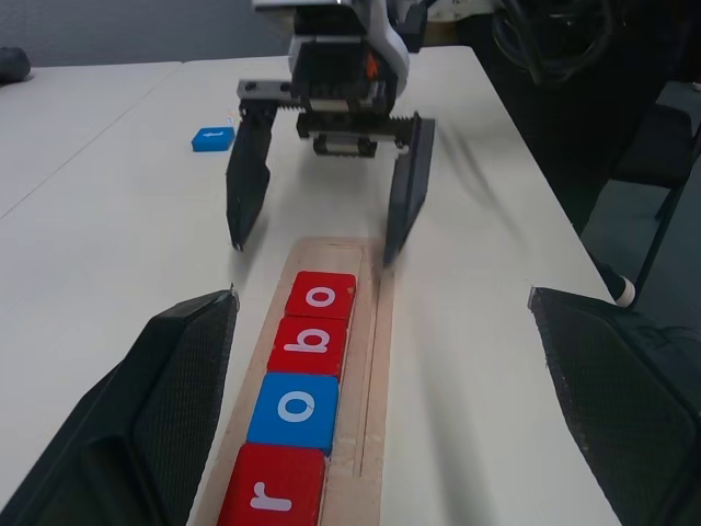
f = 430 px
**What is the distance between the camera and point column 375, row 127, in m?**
0.229 m.

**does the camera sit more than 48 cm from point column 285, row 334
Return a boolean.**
False

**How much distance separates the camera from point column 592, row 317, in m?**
0.078 m.

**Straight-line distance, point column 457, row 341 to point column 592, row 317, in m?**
0.123 m.

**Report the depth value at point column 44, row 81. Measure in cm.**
55.9 cm.

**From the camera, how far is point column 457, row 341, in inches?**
7.8 in.

